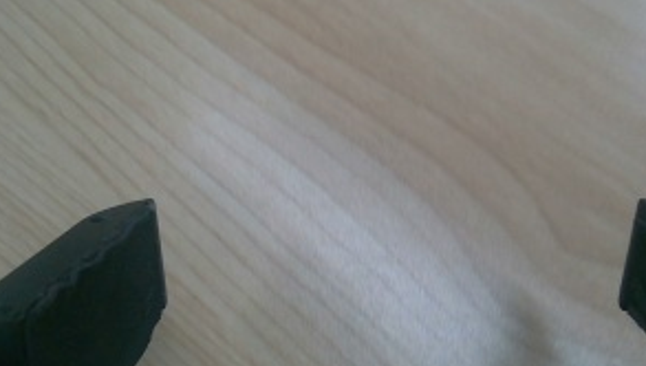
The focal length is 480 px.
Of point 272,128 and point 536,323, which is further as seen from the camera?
point 272,128

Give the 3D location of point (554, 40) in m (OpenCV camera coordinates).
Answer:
(0.079, -0.048, 0.158)

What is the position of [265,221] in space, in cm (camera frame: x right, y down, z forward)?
(-1.5, 1.0, 13.1)

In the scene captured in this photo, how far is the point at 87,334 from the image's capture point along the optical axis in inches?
2.66

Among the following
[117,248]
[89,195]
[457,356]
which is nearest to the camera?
[117,248]

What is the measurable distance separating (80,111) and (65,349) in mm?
105

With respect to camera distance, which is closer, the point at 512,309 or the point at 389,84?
the point at 512,309

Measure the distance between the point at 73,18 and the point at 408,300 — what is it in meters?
0.145

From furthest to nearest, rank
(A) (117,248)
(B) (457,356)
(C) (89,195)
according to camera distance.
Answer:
(C) (89,195)
(B) (457,356)
(A) (117,248)

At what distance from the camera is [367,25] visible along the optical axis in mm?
163

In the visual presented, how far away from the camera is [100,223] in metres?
0.079

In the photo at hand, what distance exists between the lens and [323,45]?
15.9cm

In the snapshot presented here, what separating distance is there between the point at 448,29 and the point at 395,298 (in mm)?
94

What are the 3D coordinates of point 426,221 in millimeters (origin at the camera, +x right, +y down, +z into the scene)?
(28, 11, 130)

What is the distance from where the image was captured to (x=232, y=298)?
0.401 feet

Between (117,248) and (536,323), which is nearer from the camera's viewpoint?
(117,248)

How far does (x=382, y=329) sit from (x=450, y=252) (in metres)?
0.027

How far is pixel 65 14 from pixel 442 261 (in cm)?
15.0

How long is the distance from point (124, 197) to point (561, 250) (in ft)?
0.393

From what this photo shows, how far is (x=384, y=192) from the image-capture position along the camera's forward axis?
0.440 ft

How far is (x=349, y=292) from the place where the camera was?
0.122m

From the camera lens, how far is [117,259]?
7.5 centimetres

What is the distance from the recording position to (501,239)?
0.127m
